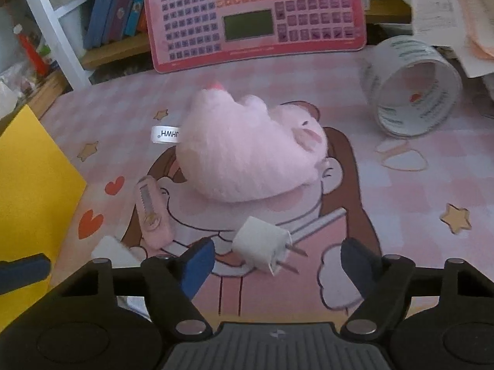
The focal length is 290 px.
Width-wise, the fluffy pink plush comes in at 7.2 centimeters.
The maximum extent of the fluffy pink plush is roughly 10.2 centimeters.
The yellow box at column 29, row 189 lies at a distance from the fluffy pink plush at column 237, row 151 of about 20.1 centimeters.
